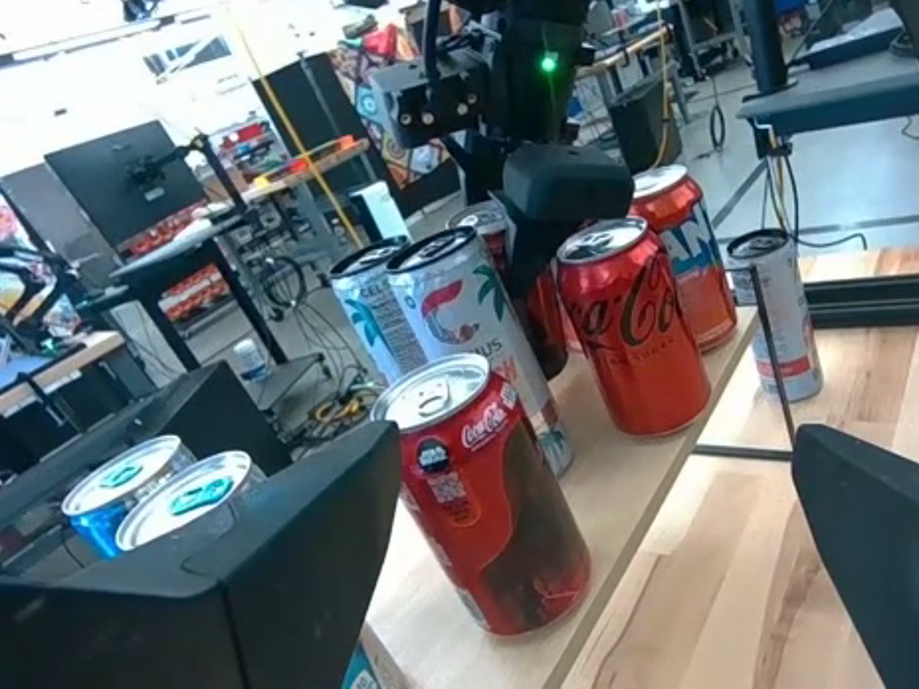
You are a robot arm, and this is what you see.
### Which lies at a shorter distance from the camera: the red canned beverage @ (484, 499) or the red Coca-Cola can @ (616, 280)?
the red canned beverage

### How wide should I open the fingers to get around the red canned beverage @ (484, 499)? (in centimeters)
~5.7 centimetres

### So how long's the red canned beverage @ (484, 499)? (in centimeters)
~12.7 centimetres

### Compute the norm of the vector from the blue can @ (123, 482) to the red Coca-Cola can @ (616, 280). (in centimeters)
~25.2 centimetres

